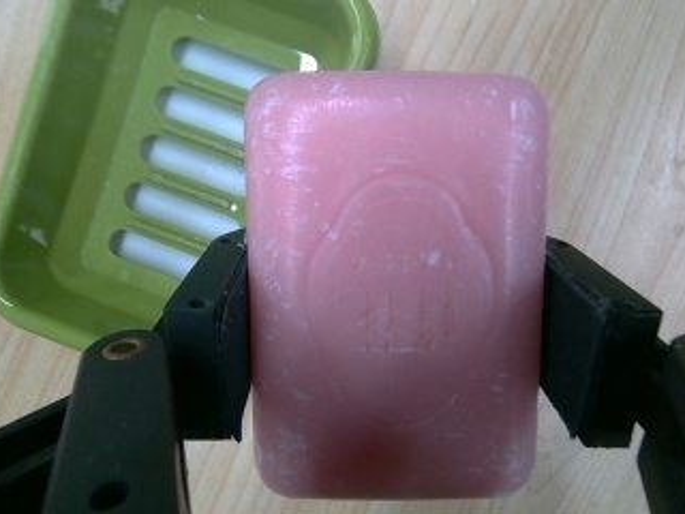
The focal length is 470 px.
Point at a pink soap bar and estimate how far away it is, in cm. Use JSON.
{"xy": [394, 157], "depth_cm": 6.7}
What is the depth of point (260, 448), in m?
0.075
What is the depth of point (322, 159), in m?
0.066
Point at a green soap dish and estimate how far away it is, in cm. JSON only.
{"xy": [120, 193], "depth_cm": 15.9}
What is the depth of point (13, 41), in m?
0.167
